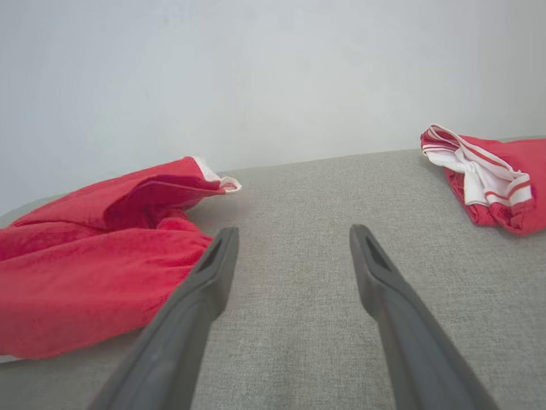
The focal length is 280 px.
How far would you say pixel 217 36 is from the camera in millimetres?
540

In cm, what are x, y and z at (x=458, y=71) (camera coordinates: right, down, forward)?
(32.7, -23.8, 47.0)

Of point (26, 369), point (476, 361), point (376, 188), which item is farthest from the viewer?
point (376, 188)

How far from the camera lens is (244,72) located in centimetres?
55.7

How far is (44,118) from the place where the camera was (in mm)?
705

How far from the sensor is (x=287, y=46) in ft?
1.706

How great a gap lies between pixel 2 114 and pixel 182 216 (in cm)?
75.0

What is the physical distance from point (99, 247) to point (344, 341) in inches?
7.78

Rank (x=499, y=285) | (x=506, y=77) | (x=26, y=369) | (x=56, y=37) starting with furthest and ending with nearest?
1. (x=56, y=37)
2. (x=506, y=77)
3. (x=26, y=369)
4. (x=499, y=285)

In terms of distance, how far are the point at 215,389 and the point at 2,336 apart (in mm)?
151

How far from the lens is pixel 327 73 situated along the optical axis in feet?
1.718

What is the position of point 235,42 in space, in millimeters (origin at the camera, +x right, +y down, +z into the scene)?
(-66, -296, 537)

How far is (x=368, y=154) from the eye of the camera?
418 millimetres

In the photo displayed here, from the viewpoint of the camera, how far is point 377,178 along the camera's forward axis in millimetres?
328

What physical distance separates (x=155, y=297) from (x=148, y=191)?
112 mm

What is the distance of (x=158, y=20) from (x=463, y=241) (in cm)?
61.9

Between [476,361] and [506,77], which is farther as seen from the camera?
[506,77]

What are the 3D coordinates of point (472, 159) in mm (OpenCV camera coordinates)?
(203, -48, 265)

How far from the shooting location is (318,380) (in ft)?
0.498

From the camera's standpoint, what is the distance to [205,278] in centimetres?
8.6

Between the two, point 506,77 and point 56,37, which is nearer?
point 506,77

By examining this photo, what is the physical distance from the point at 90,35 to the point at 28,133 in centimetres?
32.2
